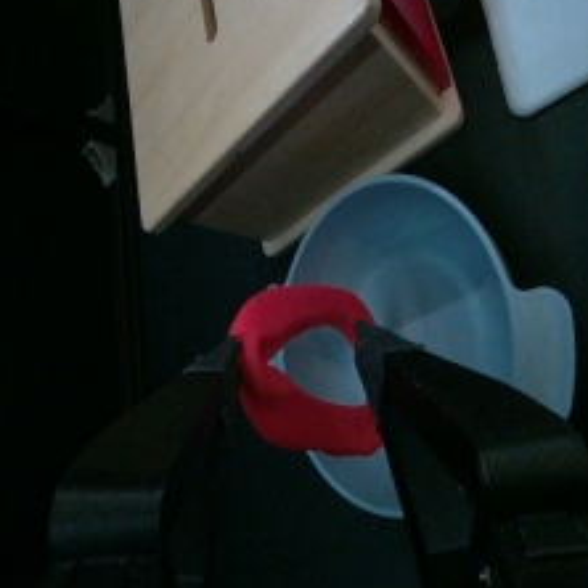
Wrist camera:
Please determine whether the spot at pixel <295, 515> is closer to the camera than the single blue-grey bowl near <454, 258>. (Y/N)
Answer:
N.
From where this photo was taken, how far away is the spot at pixel <218, 390>? Measure in cm. Round it. Reply in plain English.
Answer:
The spot at pixel <218, 390> appears at a camera distance of 11 cm.
Give me the depth of the spot at pixel <303, 120>. Measure in cm. Round it. Reply in plain English.
Answer:
The distance from the camera to the spot at pixel <303, 120> is 20 cm.
Which is farther from the spot the photo was taken from, the spot at pixel <512, 501> or the spot at pixel <546, 64>? Reply in plain English.
Answer:
Checking the spot at pixel <512, 501> against the spot at pixel <546, 64>, the farther from the camera turns out to be the spot at pixel <546, 64>.
whats closer to the camera the spot at pixel <178, 202> or the spot at pixel <562, 478>
Reply in plain English.
Answer:
Of the spot at pixel <178, 202> and the spot at pixel <562, 478>, the camera is closer to the spot at pixel <562, 478>.
Work out how far the single blue-grey bowl near <454, 258> is from the spot at pixel <512, 501>. Measure in cm. Round it. Reply in plain English.
Answer:
The actual distance between the single blue-grey bowl near <454, 258> and the spot at pixel <512, 501> is close to 16 cm.
What is the true 3D distance from the spot at pixel <303, 120> to the spot at pixel <178, 202>? Measure in cm. Round it. Reply in plain English.
Answer:
From the spot at pixel <303, 120> to the spot at pixel <178, 202> it is 7 cm.
